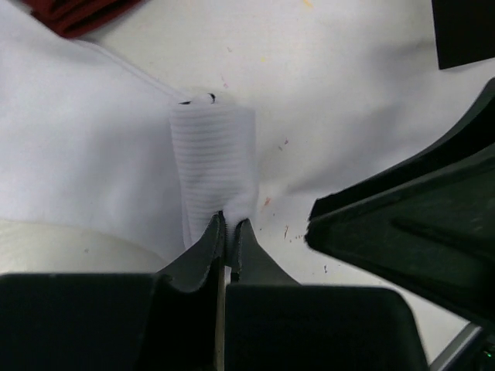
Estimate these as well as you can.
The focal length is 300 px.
1. For someone facing the camera, would it be right to tell them the socks at [213, 166] is on their left compared to the brown sock at [77, 11]?
Yes
2. If someone blew on the brown sock at [77, 11] from the side facing away from the middle of the photo, which way would it drift in the image, left or right?
Right
